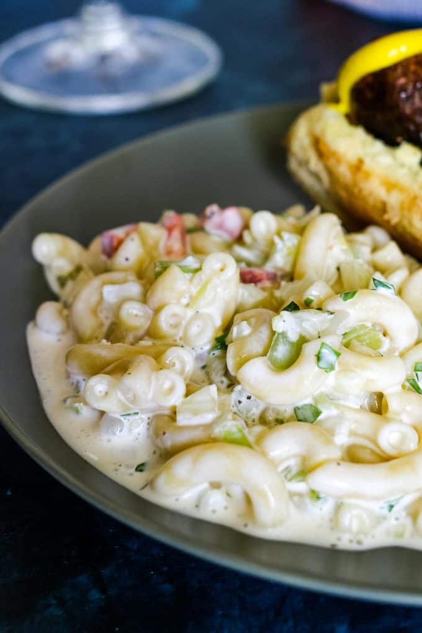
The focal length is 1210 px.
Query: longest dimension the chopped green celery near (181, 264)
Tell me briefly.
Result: It's about 11 mm long.
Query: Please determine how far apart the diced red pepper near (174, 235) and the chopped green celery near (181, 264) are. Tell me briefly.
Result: Estimated: 27 mm.
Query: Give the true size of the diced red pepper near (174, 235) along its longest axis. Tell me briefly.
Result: 13 mm or so.
